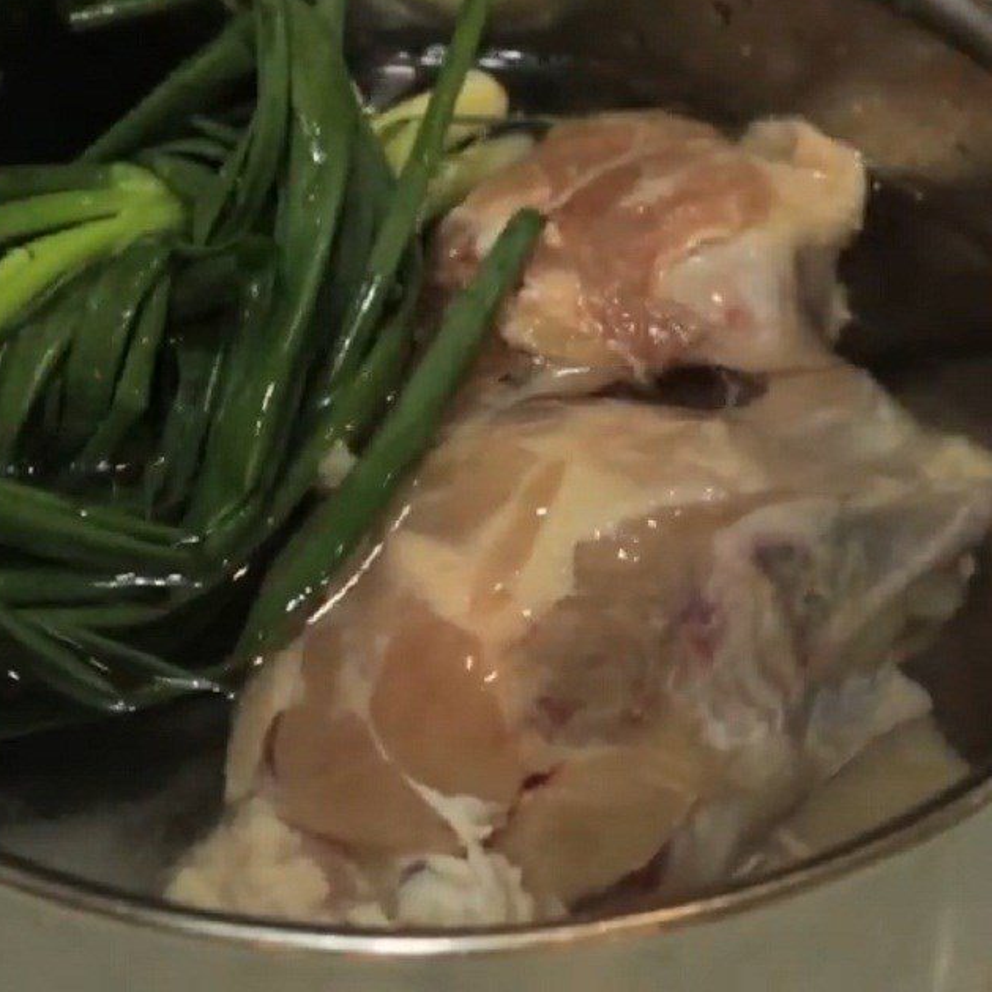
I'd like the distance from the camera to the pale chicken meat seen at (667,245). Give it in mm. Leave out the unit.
620
